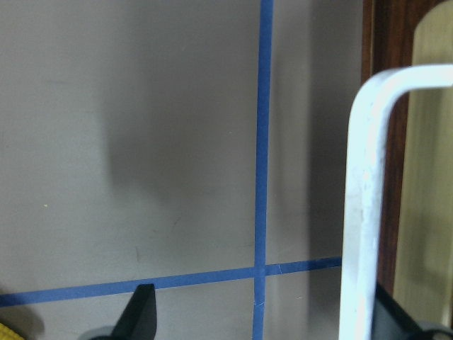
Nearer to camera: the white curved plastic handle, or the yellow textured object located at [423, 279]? the white curved plastic handle
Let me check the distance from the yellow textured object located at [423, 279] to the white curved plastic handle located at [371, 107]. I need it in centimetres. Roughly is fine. approx. 10 cm
